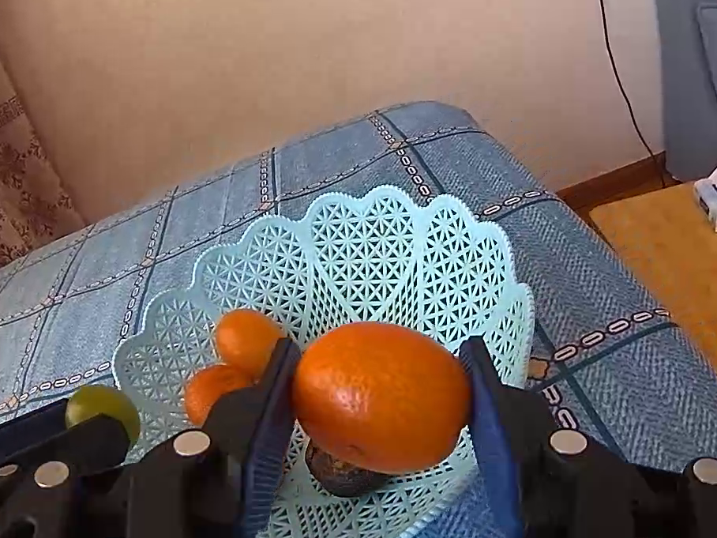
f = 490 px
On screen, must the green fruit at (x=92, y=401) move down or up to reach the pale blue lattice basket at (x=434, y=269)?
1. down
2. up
2
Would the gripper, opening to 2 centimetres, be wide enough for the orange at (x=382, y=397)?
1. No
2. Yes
1
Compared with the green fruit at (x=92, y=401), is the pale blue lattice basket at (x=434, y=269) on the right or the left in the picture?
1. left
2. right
2
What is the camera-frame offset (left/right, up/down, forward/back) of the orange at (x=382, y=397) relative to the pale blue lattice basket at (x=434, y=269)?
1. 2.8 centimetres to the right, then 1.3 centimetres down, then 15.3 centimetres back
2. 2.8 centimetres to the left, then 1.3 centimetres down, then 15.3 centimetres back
2
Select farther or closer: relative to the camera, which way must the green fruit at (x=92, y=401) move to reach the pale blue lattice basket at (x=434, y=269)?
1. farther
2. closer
1
